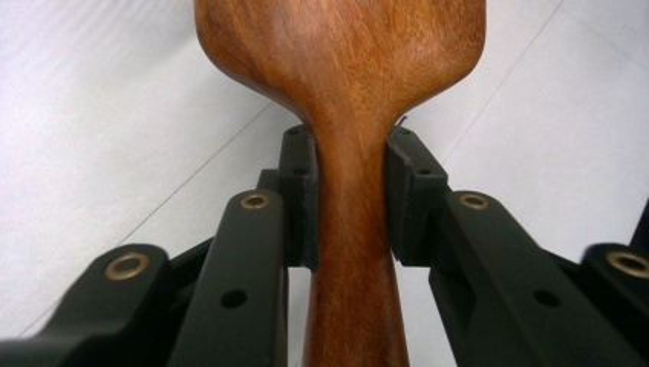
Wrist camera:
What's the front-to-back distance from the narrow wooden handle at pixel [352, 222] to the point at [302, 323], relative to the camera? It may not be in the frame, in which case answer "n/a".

By about 6.8 centimeters.

